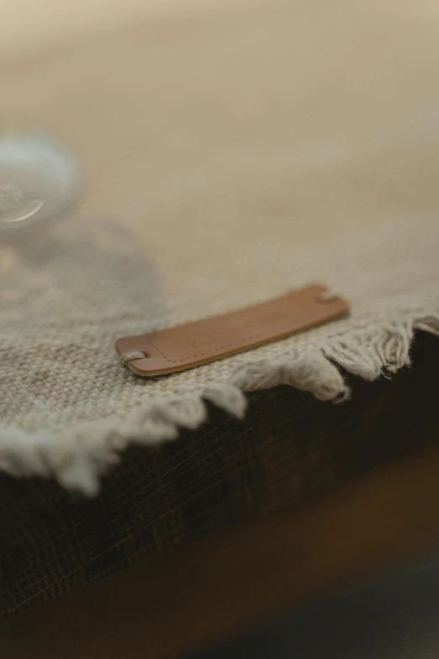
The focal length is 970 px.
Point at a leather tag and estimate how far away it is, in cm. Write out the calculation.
Location: (229, 332)
Opposite edges: (124, 361), (343, 300)
Size in the image = √((343 - 124)² + (361 - 300)²) = 227 px
True size ≈ 5.6 cm
Depth = focal length × true size / size in the image = 970 × 5.6 / 227 = 23.9 cm
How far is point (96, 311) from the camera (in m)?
0.258
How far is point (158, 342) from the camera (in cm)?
23.6
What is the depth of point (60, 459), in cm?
19.2
